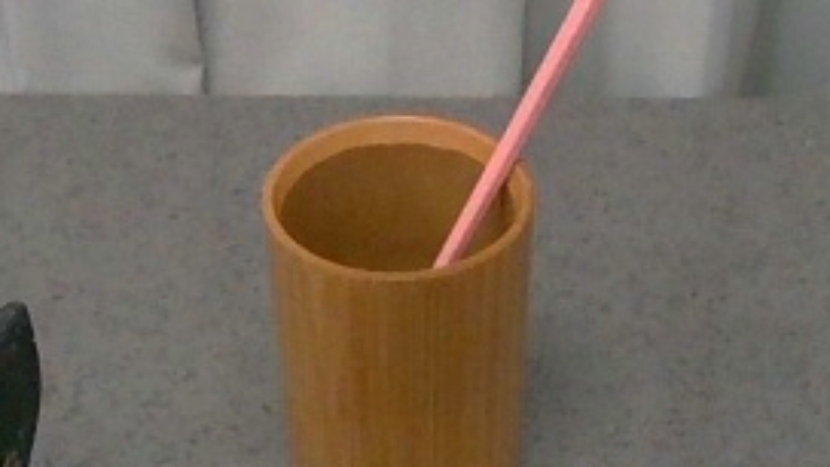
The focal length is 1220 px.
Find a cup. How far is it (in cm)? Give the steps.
Position in the image: (401, 346)
Edges: (279, 344), (523, 344)
Span in pixels = 523 - 279 = 244 px
Actual span ~ 7.5 cm
Depth = focal length * actual span / span in pixels = 1220 * 7.5 / 244 = 37.5 cm
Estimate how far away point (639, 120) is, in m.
0.633
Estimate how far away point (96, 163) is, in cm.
59.8
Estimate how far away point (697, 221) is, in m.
0.561
